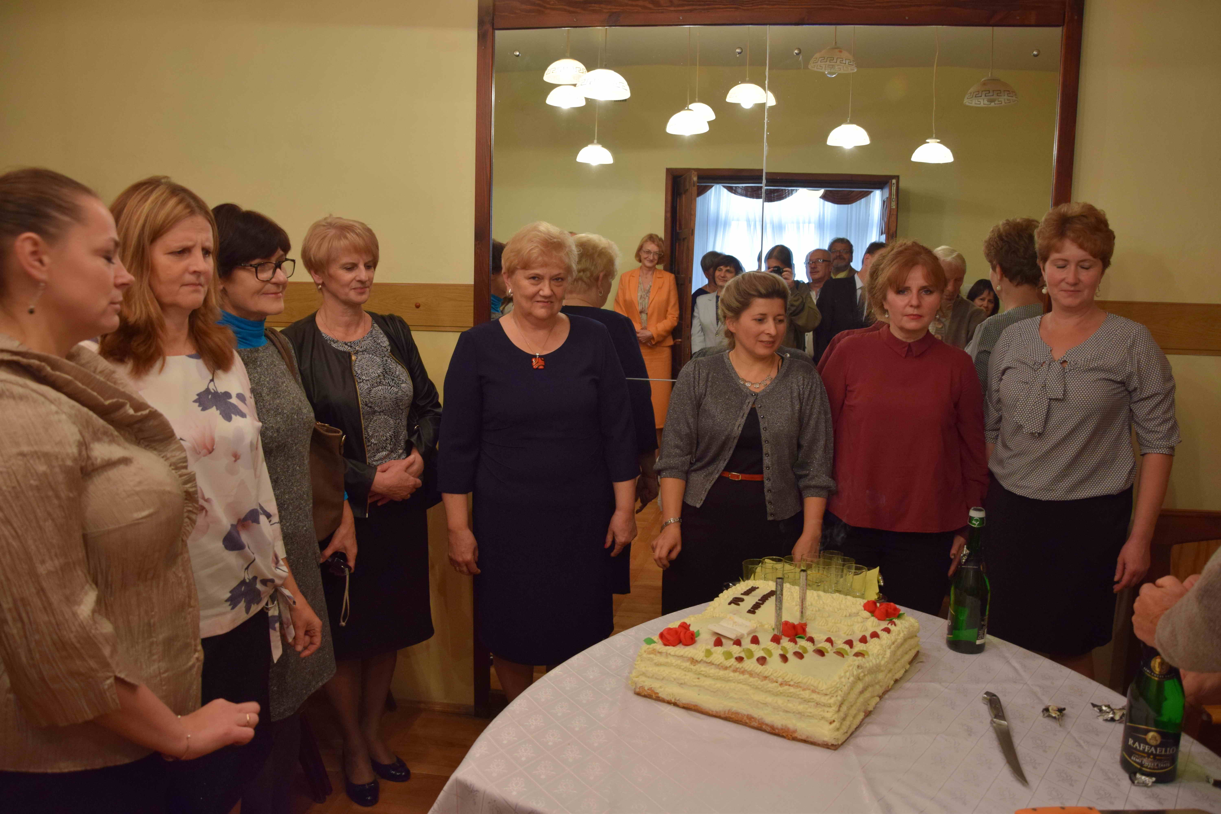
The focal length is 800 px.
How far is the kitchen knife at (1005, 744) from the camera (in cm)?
128.2
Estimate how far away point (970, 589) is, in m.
1.621
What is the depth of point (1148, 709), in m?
1.217
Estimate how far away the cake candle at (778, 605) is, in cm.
148.3
